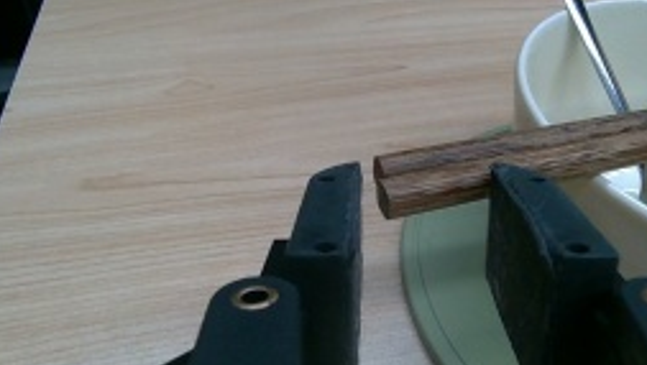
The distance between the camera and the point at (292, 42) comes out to 11 inches.
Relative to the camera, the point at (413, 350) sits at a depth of 6 inches.
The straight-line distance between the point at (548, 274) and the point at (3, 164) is 8 inches.
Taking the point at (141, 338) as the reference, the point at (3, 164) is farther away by 2 inches.
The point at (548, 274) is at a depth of 3 inches.
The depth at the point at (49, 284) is 7 inches.
